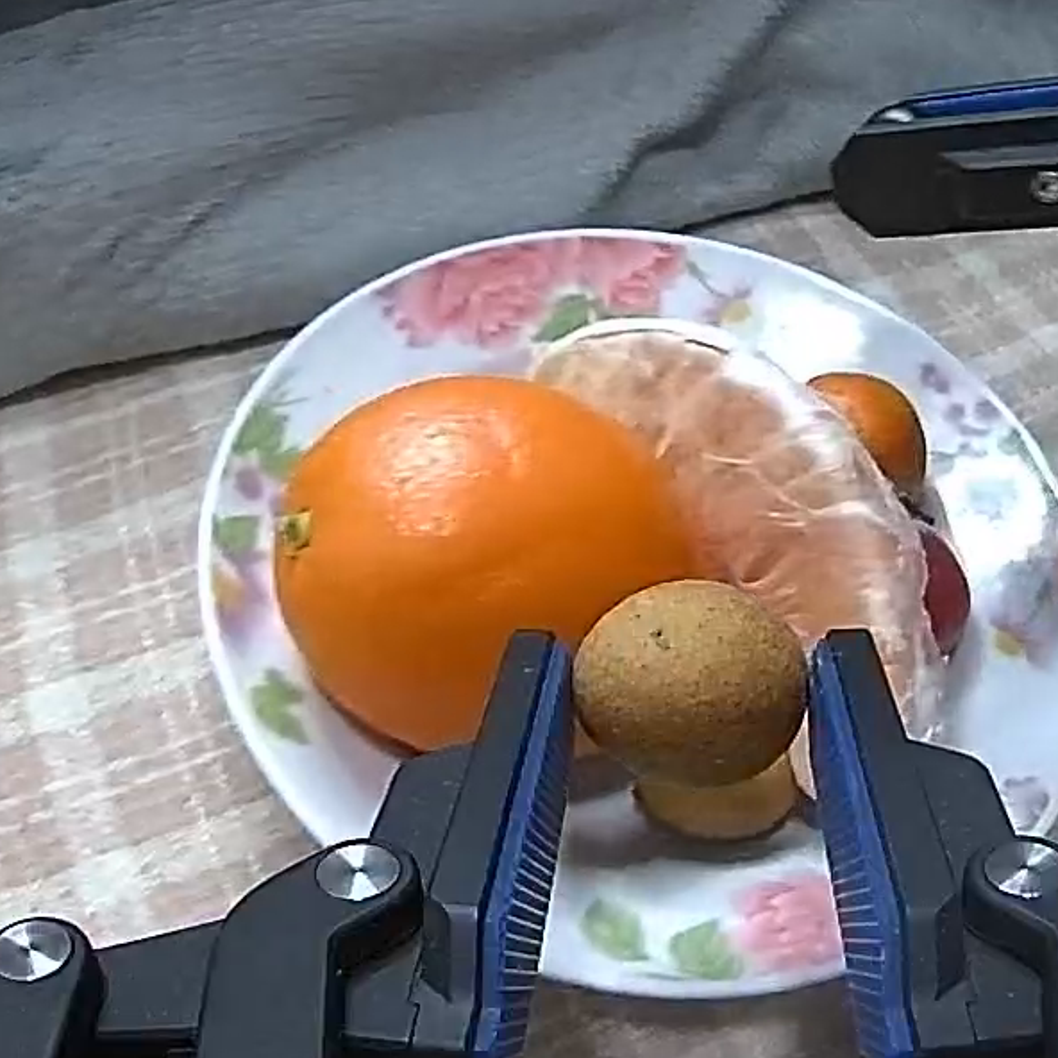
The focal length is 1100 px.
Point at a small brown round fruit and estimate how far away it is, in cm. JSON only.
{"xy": [688, 680], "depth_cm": 11.6}
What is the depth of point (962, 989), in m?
0.070
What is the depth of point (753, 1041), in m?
0.169
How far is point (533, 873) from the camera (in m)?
0.090
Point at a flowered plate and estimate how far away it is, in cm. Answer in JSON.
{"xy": [658, 914], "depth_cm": 16.2}
